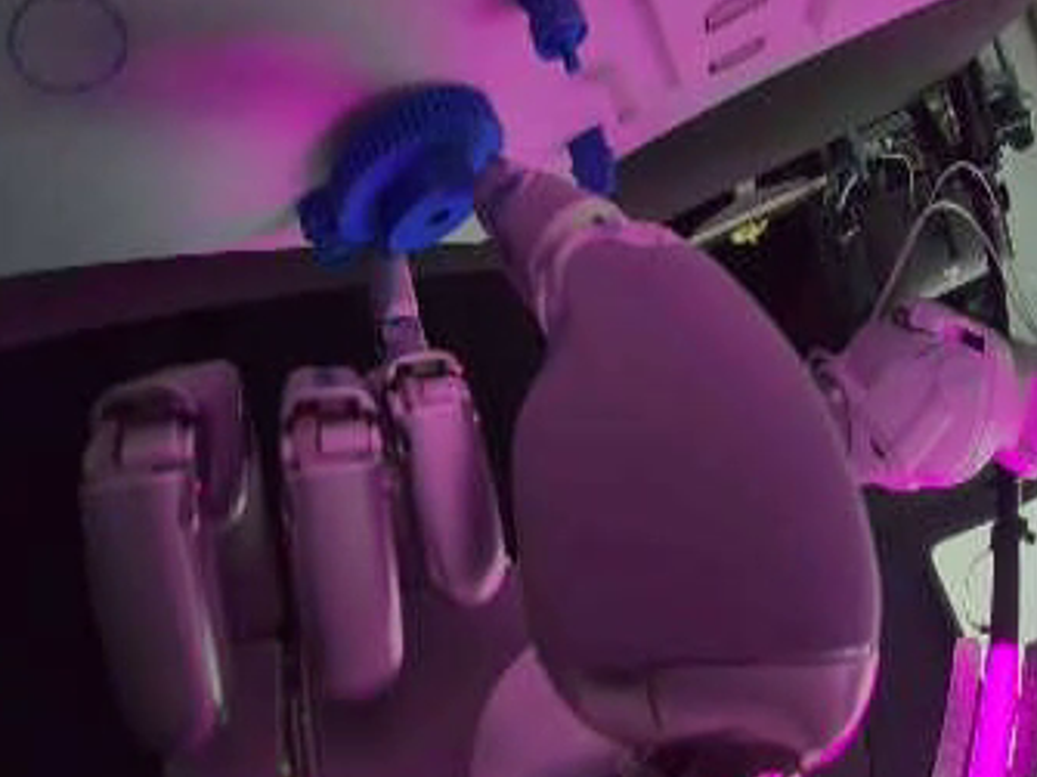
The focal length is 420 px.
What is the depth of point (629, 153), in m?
0.247
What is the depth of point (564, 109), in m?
0.164
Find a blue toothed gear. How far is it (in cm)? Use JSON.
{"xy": [407, 171], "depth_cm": 12.4}
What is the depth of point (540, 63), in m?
0.126
